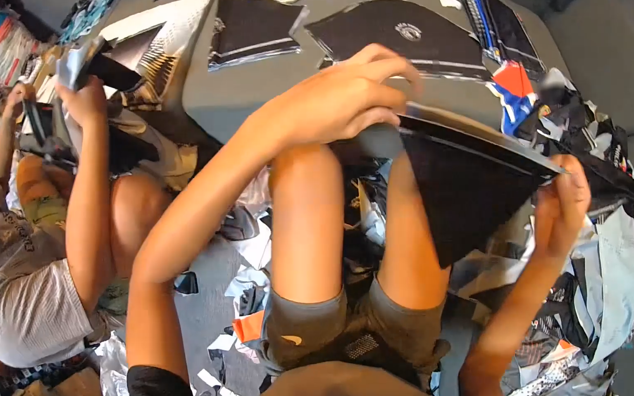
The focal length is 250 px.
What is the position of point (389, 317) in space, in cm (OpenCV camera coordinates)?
(11.7, 19.3, 36.7)

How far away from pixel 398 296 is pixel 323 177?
21.4 cm

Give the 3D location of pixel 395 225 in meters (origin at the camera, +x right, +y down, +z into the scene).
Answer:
(0.113, 0.040, 0.357)

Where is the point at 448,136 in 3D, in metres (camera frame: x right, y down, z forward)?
(0.131, -0.061, 0.224)

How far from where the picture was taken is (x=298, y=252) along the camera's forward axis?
1.093 feet

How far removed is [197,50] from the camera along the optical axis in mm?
483

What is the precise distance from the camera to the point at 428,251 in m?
0.323

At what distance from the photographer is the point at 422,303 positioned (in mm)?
334

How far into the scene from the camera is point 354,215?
75.6 centimetres

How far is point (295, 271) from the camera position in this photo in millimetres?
337

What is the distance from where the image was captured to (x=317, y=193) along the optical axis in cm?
32.2

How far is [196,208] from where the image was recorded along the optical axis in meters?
0.223

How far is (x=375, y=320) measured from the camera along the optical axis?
39.3 cm
